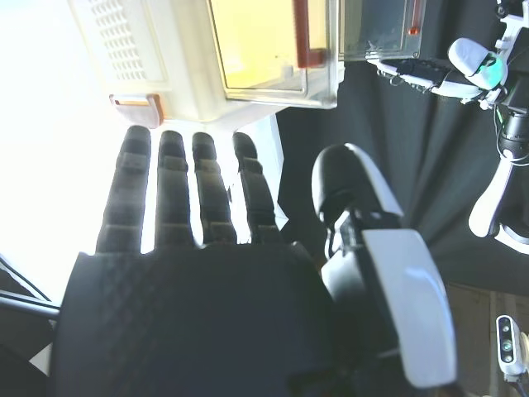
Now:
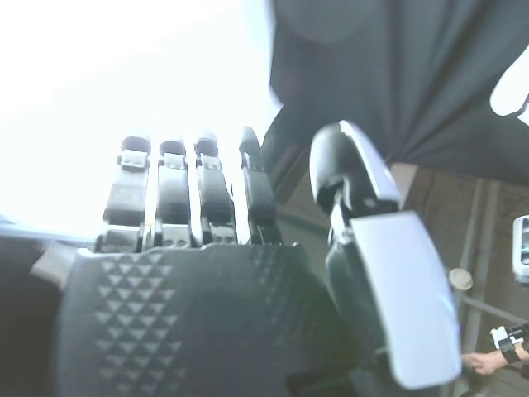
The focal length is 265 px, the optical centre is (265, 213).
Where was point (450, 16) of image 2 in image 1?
[422, 154]
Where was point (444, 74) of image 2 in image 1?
[426, 197]
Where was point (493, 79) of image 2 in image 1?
[469, 201]
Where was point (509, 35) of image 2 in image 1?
[473, 167]
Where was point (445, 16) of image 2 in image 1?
[418, 154]
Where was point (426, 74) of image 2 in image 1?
[411, 196]
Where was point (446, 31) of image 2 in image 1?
[421, 164]
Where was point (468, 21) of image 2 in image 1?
[437, 158]
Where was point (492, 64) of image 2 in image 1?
[465, 189]
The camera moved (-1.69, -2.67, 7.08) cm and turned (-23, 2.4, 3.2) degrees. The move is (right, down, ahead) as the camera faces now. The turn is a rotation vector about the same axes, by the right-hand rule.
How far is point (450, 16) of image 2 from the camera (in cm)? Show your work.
Same point in image 1: (422, 154)
Lens distortion: too large to triangulate
Estimated depth ≈ 56.9 cm
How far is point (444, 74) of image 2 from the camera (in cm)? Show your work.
Same point in image 1: (426, 197)
Lens distortion: too large to triangulate
Estimated depth ≈ 66.9 cm
